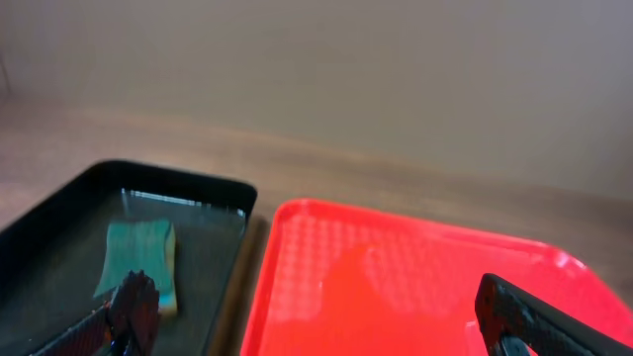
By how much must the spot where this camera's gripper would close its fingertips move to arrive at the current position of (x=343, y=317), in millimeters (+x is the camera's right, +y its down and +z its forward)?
(25, 93, 196)

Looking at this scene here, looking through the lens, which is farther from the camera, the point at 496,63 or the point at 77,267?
the point at 496,63

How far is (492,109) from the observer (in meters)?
0.597

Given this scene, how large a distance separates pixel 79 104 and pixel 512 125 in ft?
2.642

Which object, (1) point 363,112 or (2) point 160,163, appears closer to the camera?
(2) point 160,163

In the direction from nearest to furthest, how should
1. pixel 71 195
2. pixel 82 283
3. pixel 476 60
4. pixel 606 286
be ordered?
pixel 82 283 < pixel 71 195 < pixel 606 286 < pixel 476 60

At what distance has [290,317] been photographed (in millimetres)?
281

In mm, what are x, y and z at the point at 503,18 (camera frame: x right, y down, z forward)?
(305, -263, 520)

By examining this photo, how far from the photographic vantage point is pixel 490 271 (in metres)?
0.389

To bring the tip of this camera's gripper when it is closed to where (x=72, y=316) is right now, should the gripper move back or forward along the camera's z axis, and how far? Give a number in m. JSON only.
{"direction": "back", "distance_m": 0.027}

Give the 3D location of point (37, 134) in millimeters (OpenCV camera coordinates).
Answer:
(-406, -63, 460)

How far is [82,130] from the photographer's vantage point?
50.0cm

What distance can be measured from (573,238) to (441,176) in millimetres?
223

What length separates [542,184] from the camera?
2.242 feet

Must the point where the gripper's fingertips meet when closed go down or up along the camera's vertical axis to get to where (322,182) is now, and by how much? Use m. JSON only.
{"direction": "up", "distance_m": 0.028}

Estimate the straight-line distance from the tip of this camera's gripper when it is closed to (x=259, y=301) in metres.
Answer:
0.200

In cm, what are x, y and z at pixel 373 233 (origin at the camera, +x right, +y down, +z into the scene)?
(7.1, 7.0, 40.7)

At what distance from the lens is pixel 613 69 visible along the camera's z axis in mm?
567

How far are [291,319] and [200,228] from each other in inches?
5.79

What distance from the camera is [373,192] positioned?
19.93 inches

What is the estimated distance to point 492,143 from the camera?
0.634 meters

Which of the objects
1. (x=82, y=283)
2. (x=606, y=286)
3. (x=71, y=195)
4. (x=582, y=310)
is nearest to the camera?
(x=82, y=283)

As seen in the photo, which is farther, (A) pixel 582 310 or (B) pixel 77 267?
(A) pixel 582 310

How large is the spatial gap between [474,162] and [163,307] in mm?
612

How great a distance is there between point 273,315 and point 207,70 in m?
0.434

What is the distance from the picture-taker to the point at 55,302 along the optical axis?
0.823 ft

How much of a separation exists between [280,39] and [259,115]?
5.42 inches
